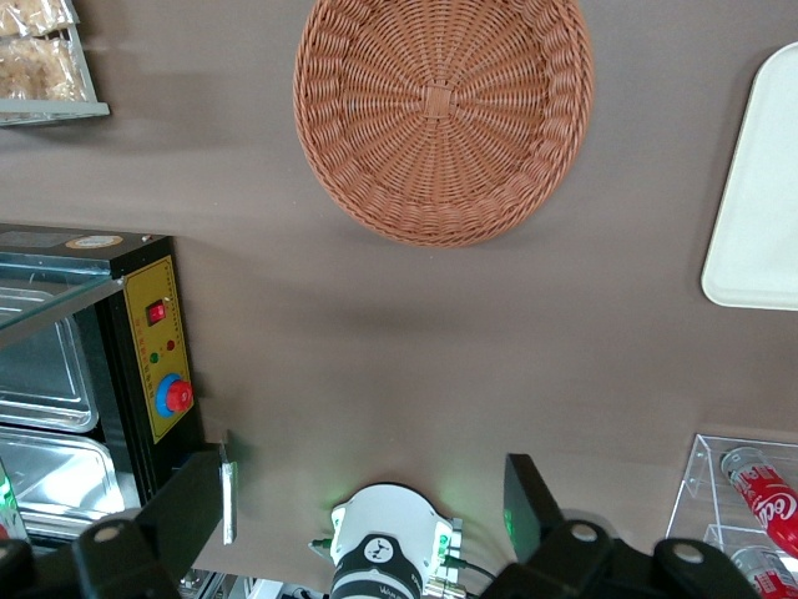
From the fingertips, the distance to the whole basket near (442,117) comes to 44 centimetres.
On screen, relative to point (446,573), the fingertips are higher.
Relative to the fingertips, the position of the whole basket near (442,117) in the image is higher.
